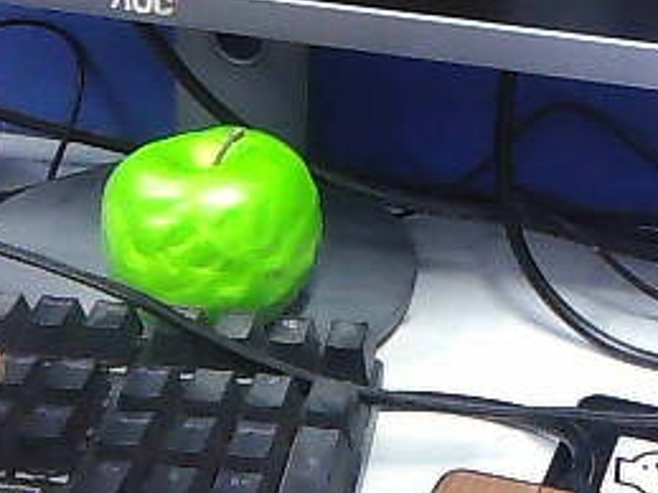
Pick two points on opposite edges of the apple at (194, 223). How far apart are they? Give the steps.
Physical span ~ 8.0 cm
Opposite edges: (102, 223), (323, 223)
Apparent span = 323 - 102 = 221 px
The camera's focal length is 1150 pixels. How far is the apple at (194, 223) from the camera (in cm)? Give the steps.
Distance from the camera = focal length * physical span / apparent span = 1150 * 8.0 / 221 = 41.6 cm
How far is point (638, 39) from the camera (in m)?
0.396
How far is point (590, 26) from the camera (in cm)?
39.8
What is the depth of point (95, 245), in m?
0.508
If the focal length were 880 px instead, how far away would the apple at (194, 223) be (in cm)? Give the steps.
Distance from the camera = focal length * physical span / apparent span = 880 * 8.0 / 221 = 31.9 cm
